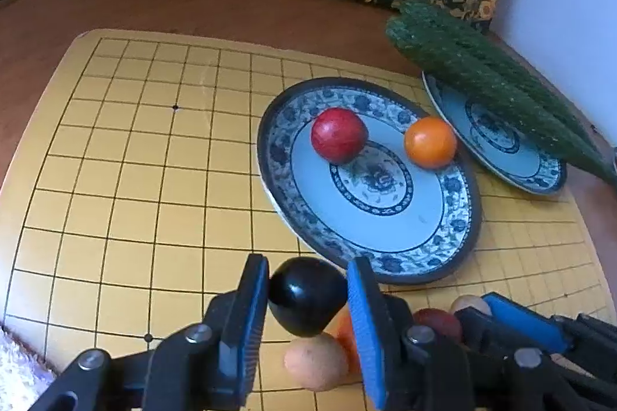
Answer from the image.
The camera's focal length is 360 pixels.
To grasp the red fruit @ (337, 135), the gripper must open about 0.03 m.
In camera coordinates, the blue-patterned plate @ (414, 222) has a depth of 0.21 m.
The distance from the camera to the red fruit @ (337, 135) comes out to 0.20 m.
